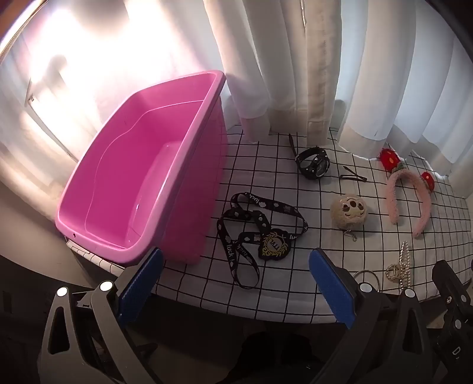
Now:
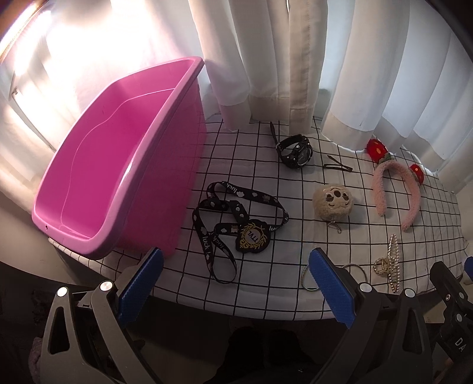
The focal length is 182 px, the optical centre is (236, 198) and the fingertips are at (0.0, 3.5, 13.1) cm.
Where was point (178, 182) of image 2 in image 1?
[205, 193]
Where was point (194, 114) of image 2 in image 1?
[217, 126]
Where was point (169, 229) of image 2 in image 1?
[195, 237]
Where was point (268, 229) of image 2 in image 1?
[288, 238]
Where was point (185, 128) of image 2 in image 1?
[211, 142]
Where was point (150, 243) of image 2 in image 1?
[178, 251]
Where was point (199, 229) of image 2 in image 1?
[224, 237]
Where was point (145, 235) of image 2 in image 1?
[175, 244]
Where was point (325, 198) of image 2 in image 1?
[341, 208]
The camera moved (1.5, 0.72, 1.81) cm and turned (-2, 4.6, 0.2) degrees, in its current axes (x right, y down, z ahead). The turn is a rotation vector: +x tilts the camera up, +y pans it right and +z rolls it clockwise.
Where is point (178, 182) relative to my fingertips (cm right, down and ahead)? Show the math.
Same point in image 1: (205, 193)
Lens distortion: too large to triangulate
Depth by eye: about 27.2 cm
Right of the camera: about -9.0 cm
Down from the camera: about -2.5 cm
Offset = (right, down, depth) - fingertips = (-9.0, -2.5, 27.2) - (0.0, 3.5, 13.1) = (-9.0, -6.0, 14.1) cm
Would closing now pinch that exact spot? no
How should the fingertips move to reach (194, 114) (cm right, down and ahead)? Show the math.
Same point in image 1: (217, 126)
Lens distortion: small
Without the rotation = (217, 126) rotated by (2, -4.6, -0.2) degrees = (201, 118)
Shift in x = 201 - 194 = 7 px, too small to triangulate
Depth by eye: about 29.5 cm
Right of the camera: about -7.6 cm
Down from the camera: about -15.0 cm
Offset = (right, down, depth) - fingertips = (-7.6, -15.0, 29.5) - (0.0, 3.5, 13.1) = (-7.6, -18.5, 16.4) cm
Would closing now pinch that exact spot? no
